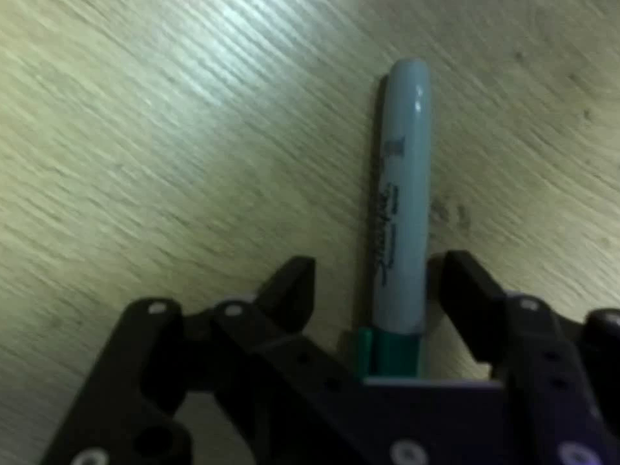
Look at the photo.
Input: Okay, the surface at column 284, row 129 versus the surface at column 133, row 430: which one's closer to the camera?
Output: Closer: the surface at column 133, row 430
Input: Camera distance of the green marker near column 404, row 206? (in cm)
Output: Around 15.8 cm.
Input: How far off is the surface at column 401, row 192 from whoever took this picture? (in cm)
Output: Looks like 15.9 cm.
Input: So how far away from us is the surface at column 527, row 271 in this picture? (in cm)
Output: Depth: 18.9 cm.
